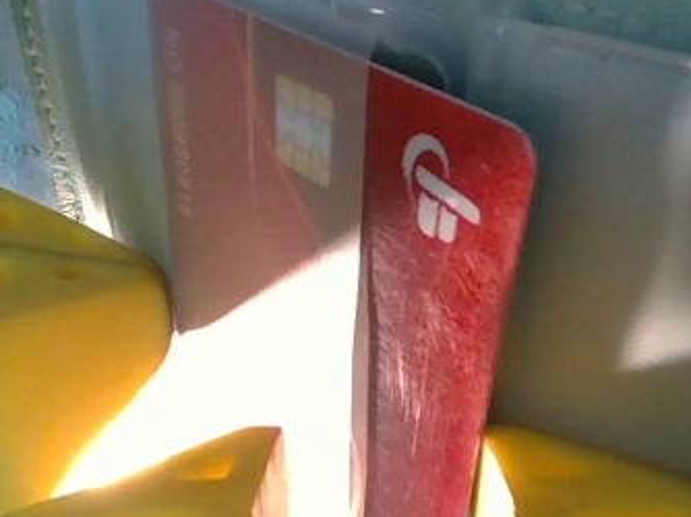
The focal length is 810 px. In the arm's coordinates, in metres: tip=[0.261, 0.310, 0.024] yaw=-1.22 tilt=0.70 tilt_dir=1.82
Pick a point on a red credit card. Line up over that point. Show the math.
Red credit card: pixel (435, 365)
Spot straight below the gripper: (397, 449)
Gap right in the image ≈ 0.005 m
Gap up in the image ≈ 0.015 m
Image right, in the arm's axes = (cos(yaw), sin(yaw)) = (cos(-1.22), sin(-1.22)) = (0.344, -0.939)
Image up, in the arm's axes = (-sin(yaw), cos(yaw)) = (0.939, 0.344)
Move = gap right × image right + gap up × image up = 0.005 × (0.344, -0.939) + 0.015 × (0.939, 0.344) = (0.016, 0.000) m
Target = tip + move = (0.261, 0.310) + (0.016, 0.000) = (0.277, 0.310) m
Distance to move = √(0.016² + 0.000²) = 0.016 m
Lined up before the move (within 0.02 m)? 0.016 < 0.02, so yes
